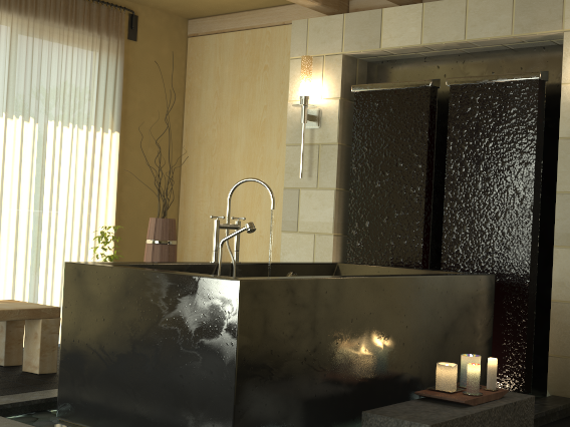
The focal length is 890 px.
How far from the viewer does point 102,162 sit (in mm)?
6780

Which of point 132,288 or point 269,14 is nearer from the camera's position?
point 132,288

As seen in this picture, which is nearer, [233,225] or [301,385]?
[301,385]

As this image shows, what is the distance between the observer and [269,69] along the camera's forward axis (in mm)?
6898

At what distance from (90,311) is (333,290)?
106cm

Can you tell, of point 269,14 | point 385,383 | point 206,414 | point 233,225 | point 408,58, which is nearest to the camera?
point 206,414

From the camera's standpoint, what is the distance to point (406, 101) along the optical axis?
5729 mm

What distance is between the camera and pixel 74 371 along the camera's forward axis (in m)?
3.94

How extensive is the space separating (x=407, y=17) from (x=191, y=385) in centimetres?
319

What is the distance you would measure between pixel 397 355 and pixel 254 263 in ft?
3.43

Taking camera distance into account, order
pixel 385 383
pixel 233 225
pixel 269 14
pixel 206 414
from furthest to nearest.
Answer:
pixel 269 14 > pixel 233 225 > pixel 385 383 > pixel 206 414

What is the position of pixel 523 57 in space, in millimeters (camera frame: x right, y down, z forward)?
(1489, -974, 5537)

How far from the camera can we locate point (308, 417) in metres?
3.69

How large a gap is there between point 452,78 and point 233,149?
2.17 m

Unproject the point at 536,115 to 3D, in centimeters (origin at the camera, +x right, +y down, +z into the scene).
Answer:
(147, -57, 516)

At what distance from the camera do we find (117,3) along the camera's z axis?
691 cm

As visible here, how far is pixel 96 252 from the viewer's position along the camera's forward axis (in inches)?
266

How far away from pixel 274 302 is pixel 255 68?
3802 millimetres

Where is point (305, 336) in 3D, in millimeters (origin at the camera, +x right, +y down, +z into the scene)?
(85, 506, 3655)

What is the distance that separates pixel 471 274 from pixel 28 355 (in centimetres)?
267

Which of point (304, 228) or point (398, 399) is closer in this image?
point (398, 399)

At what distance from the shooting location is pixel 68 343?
13.0 ft

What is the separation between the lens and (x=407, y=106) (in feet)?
18.8
